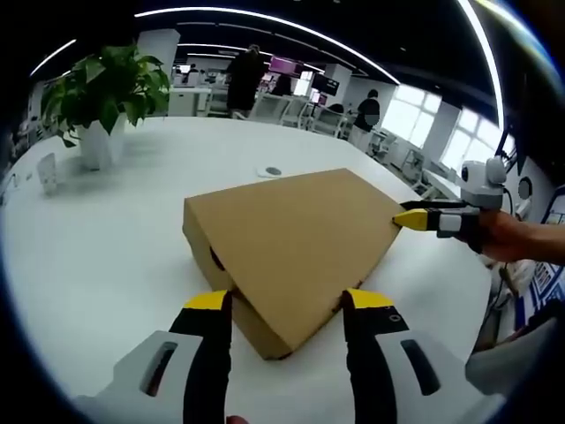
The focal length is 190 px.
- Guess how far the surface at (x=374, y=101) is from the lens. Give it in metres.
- Around 2.798 m.
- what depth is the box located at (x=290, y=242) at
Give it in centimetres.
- Depth: 14.3 cm.
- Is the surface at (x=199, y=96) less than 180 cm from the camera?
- No.
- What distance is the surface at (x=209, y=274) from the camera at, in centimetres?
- It's roughly 14.4 cm from the lens.
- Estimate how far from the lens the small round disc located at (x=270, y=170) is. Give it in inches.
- Looks like 18.0 in.
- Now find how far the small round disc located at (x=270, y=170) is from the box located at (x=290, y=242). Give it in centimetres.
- Best guess: 34.2 cm.
